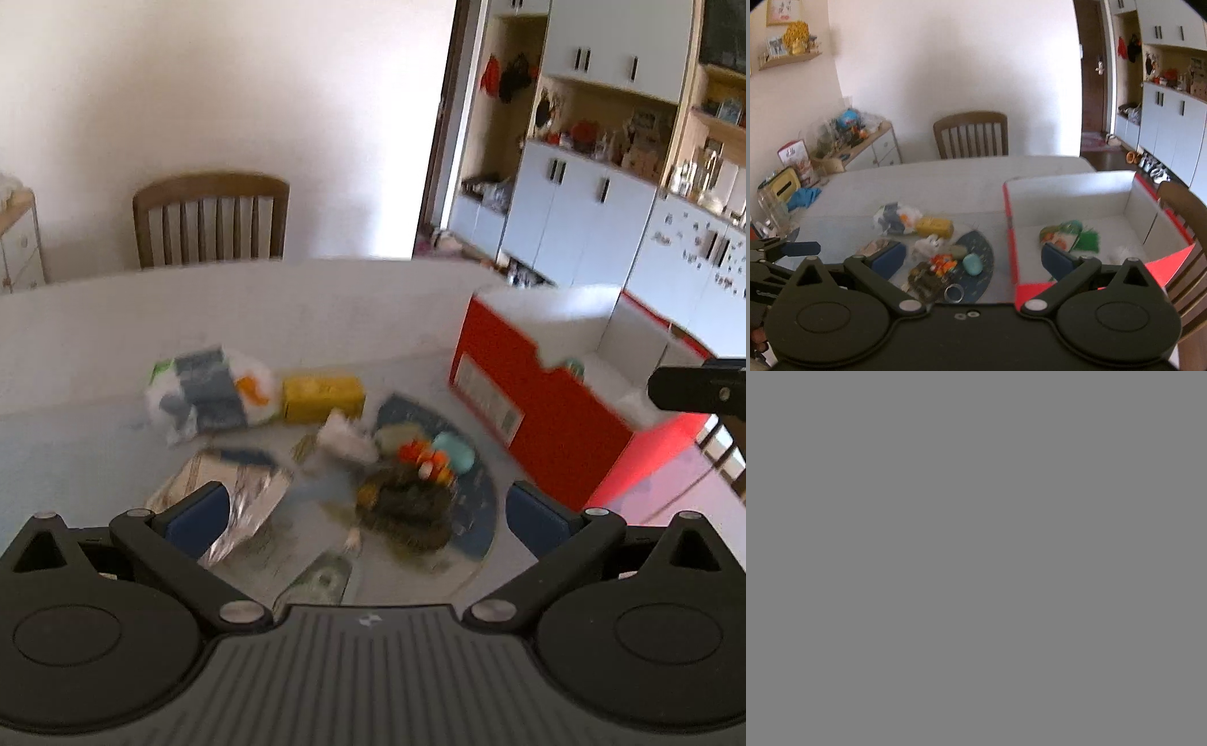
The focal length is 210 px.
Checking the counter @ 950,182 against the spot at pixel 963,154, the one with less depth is the counter @ 950,182.
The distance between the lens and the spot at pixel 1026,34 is 96.6 cm.
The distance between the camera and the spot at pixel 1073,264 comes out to 8.9 cm.
